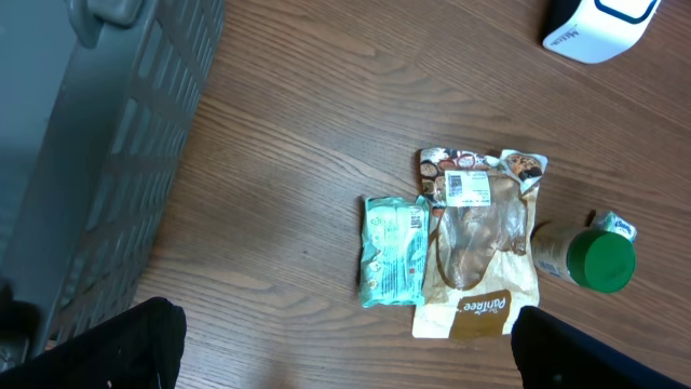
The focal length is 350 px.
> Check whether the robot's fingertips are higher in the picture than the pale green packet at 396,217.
No
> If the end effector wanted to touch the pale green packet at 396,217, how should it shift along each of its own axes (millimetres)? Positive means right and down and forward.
(54, 117, 262)
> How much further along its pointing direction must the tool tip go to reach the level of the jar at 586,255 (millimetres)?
228
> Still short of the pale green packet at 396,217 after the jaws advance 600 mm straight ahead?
No
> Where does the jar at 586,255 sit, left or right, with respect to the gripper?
right
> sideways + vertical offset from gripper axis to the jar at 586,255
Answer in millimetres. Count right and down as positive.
(251, 143)
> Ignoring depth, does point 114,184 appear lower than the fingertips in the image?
No
